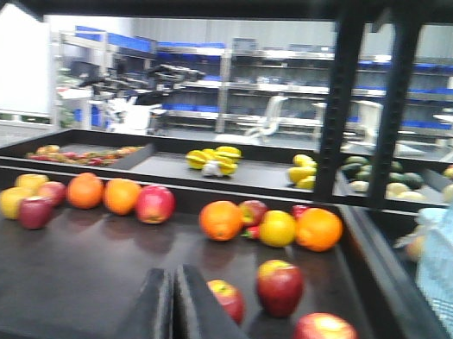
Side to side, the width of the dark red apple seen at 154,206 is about 93 mm.
